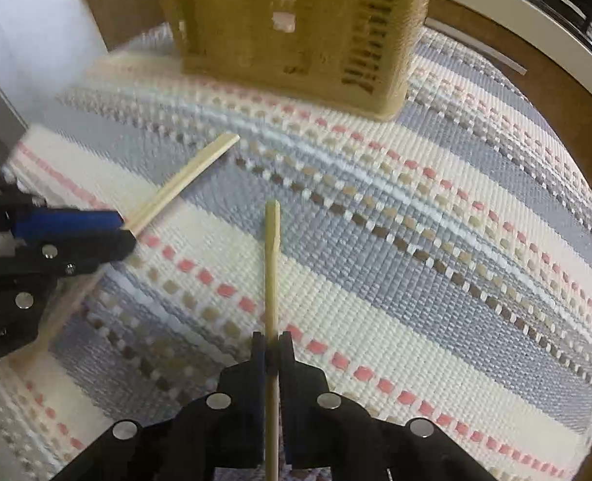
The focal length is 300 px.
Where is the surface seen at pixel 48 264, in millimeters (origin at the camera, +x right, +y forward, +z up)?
(-93, 85, -7)

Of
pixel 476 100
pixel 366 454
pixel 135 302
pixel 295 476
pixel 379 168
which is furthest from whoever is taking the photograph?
pixel 476 100

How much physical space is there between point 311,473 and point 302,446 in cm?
7.2

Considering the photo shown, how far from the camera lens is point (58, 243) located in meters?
0.095

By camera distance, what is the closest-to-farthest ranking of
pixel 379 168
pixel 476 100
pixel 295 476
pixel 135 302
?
pixel 295 476, pixel 135 302, pixel 379 168, pixel 476 100

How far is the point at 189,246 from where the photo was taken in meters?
0.156

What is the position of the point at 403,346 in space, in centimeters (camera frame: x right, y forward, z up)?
(5.4, 13.5, -5.1)

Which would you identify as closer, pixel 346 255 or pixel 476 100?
pixel 346 255

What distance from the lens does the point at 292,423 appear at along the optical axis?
0.071 meters

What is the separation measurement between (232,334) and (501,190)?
200 mm

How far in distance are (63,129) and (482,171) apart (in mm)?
356

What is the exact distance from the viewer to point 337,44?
0.503 feet

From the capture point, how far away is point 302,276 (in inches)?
5.87

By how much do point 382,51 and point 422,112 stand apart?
73mm

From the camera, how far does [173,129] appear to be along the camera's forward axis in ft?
0.634

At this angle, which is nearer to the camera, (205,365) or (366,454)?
(366,454)

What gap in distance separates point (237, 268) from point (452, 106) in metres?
0.214

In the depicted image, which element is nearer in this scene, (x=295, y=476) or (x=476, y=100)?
(x=295, y=476)

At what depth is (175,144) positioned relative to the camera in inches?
7.35

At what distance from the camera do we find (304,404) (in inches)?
3.06

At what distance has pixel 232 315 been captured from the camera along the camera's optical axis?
0.140 m

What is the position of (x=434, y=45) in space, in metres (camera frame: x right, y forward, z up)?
(0.157, 0.255, 0.220)

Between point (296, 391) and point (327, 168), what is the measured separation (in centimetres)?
13.1
